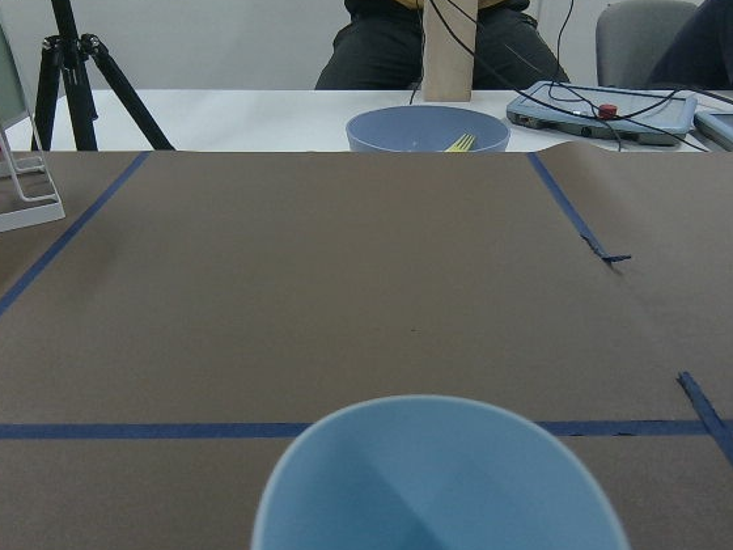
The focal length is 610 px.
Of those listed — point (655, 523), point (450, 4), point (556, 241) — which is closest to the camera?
point (655, 523)

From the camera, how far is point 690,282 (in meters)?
0.41

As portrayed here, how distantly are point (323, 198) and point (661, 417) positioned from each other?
32.8cm

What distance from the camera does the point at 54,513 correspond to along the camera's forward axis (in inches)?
10.06

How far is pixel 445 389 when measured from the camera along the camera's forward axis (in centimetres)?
32.0

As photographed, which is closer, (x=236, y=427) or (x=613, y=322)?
(x=236, y=427)

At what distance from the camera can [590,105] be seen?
99.4cm

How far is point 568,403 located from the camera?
0.31 metres

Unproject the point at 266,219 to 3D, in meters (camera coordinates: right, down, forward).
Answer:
(-0.081, -0.045, 0.498)

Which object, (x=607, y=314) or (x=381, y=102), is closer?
(x=607, y=314)

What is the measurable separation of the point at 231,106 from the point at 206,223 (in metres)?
0.73

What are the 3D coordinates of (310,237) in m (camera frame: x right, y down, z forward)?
(-0.043, -0.029, 0.471)

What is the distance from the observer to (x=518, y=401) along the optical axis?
312 millimetres

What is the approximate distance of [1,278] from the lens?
0.42 meters

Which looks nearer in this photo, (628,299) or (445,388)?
(445,388)

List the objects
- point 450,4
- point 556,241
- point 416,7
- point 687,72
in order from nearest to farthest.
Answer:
point 556,241
point 450,4
point 687,72
point 416,7

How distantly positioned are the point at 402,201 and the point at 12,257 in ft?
1.00

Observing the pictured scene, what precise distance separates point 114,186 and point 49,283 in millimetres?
170

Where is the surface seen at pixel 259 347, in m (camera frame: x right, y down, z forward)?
(-0.061, 0.042, 0.352)

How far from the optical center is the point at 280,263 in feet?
1.43

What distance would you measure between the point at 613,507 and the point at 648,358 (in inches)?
4.52

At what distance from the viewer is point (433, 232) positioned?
47.7cm

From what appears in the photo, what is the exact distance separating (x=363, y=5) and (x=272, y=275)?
1.31 meters
